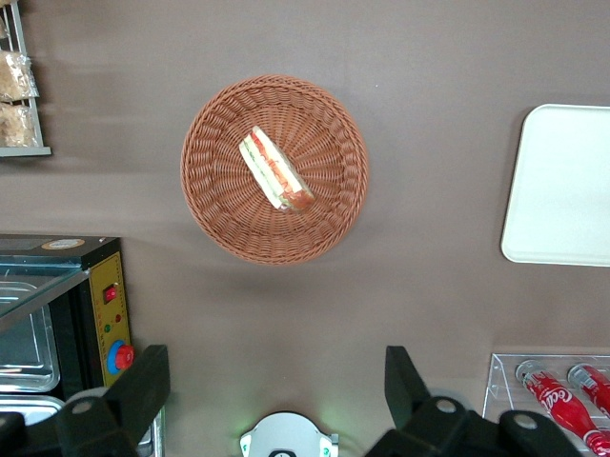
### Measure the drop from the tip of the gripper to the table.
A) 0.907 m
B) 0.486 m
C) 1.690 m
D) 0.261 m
B

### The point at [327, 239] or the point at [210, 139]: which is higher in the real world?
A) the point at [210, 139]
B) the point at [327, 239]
B

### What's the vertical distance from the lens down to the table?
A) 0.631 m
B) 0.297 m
A

